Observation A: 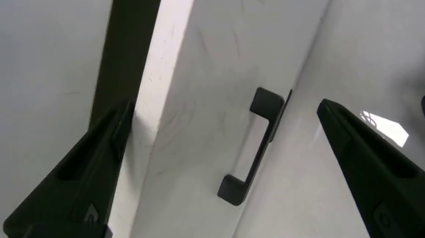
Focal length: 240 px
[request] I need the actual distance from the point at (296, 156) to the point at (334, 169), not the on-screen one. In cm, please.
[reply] In the real scene, the point at (296, 156) and the point at (334, 169) are separated by 9.1 cm, point to point.
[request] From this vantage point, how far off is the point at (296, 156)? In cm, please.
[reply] The point at (296, 156) is at a depth of 58.7 cm.
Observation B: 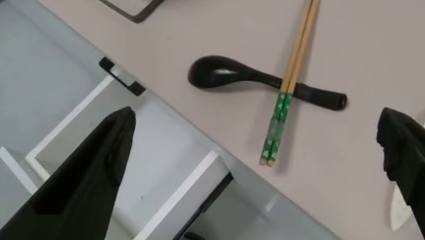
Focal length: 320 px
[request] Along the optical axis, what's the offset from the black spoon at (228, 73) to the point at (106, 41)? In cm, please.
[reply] Depth-wise, the point at (106, 41) exceeds the black spoon at (228, 73) by 8.3 cm.
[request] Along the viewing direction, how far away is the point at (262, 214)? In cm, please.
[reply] The estimated depth of the point at (262, 214) from the camera is 103.1 cm.
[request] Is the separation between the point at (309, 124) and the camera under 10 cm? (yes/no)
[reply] No
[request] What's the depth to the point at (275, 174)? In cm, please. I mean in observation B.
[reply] The point at (275, 174) has a depth from the camera of 30.2 cm.
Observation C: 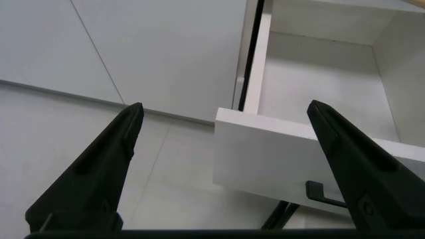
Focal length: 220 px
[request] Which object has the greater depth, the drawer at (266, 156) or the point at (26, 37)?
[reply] Of the two, the drawer at (266, 156) and the point at (26, 37), the farther is the point at (26, 37).
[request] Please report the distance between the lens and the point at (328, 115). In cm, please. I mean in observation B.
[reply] The point at (328, 115) appears at a camera distance of 31.3 cm.
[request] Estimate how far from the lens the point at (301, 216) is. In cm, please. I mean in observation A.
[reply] Relative to the camera, the point at (301, 216) sits at a depth of 58.4 cm.
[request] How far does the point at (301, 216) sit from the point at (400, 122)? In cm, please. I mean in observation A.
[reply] The distance from the point at (400, 122) to the point at (301, 216) is 29.8 cm.
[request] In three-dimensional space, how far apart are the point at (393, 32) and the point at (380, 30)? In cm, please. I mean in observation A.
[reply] The actual distance between the point at (393, 32) and the point at (380, 30) is close to 2.2 cm.
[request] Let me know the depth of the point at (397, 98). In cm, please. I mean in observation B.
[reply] Measured from the camera, the point at (397, 98) is 30.9 cm away.
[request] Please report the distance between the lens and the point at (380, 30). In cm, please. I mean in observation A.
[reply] The distance from the camera to the point at (380, 30) is 49.8 cm.
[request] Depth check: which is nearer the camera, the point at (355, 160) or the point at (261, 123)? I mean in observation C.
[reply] Weighing the point at (355, 160) against the point at (261, 123) for camera distance, the nearer is the point at (355, 160).
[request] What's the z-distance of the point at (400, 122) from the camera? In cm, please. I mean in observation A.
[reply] The photo places the point at (400, 122) at a depth of 49.7 cm.
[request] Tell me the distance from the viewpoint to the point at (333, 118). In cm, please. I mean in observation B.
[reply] The point at (333, 118) has a depth from the camera of 31.2 cm.
